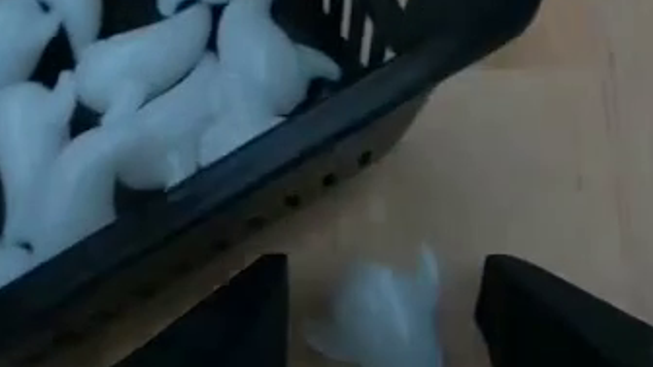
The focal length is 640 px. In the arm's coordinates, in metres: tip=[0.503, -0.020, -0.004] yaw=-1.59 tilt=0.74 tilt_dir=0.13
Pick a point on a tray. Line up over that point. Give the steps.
Tray: at (449, 33)
Spot straight below the gripper: (387, 280)
Offset right in the picture ≈ 0.010 m
Offset up in the picture ≈ 0.017 m
Picture right, in the arm's axes = (cos(yaw), sin(yaw)) = (cos(-1.59), sin(-1.59)) = (-0.019, -1.000)
Picture up, in the arm's axes = (-sin(yaw), cos(yaw)) = (1.000, -0.019)
Move = offset right × picture right + offset up × picture up = 0.010 × (-0.019, -1.000) + 0.017 × (1.000, -0.019) = (0.017, -0.010) m
Target = tip + move = (0.503, -0.020) + (0.017, -0.010) = (0.520, -0.030) m
Distance to move = √(0.017² + (-0.010)²) = 0.01972 m
Lined up already (within 0.02 m)? 0.01972 < 0.02, so yes
